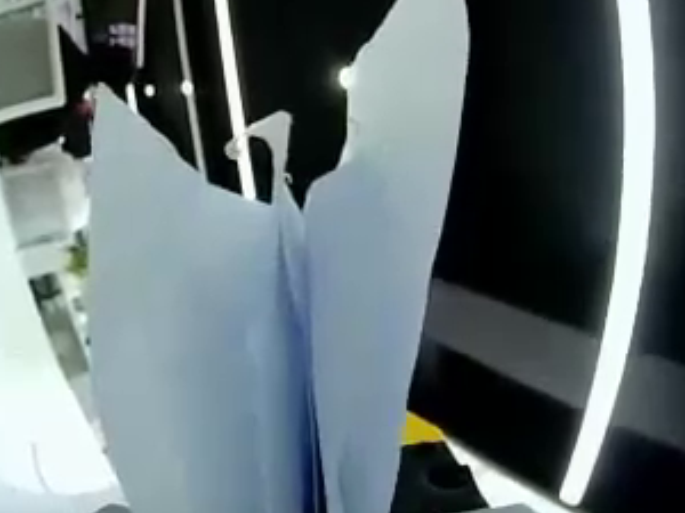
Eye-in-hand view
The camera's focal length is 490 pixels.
[request] Could you tell me how far apart pixel <39, 131> and pixel <553, 101> really are?
[reply] Around 230 cm
[request] Which lies at a shorter distance from the camera: pixel <603, 208> or pixel <496, 126>?
[reply] Pixel <603, 208>
[request] What's the z-distance of pixel <60, 265> from the camera?
[reply] Around 290 cm
[request] How far does pixel <39, 131> lie from the point of view of this shot?
[reply] Around 159 cm
[request] Say how much deeper pixel <211, 110> sits than pixel <553, 101>.
[reply] Around 293 cm
